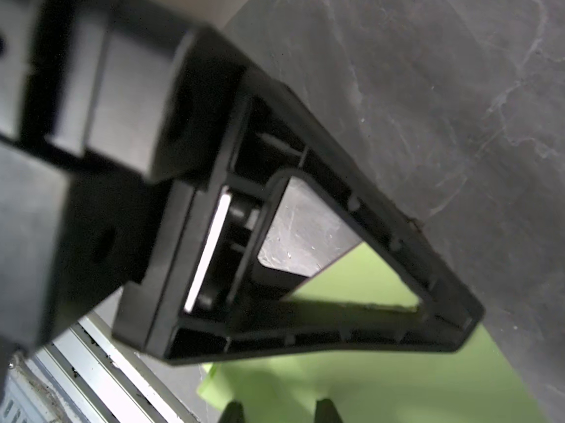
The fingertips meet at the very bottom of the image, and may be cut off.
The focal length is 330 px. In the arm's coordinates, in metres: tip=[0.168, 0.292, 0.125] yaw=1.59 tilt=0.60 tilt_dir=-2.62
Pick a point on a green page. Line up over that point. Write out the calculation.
Green page: pixel (433, 412)
Where the gripper would land: (328, 330)
Error right in the image ≈ 0.045 m
Error up in the image ≈ 0.002 m
Image right, in the arm's axes = (cos(yaw), sin(yaw)) = (cos(1.59), sin(1.59)) = (-0.019, 1.000)
Image up, in the arm's axes = (-sin(yaw), cos(yaw)) = (-1.000, -0.019)
Move = error right × image right + error up × image up = 0.045 × (-0.019, 1.000) + 0.002 × (-1.000, -0.019) = (-0.003, 0.045) m
Goal = tip + move = (0.168, 0.292) + (-0.003, 0.045) = (0.165, 0.337) m
Distance to move = √((-0.003)² + 0.045²) = 0.045 m
Already lined up (within 0.02 m)? 0.045 ≥ 0.02, so no
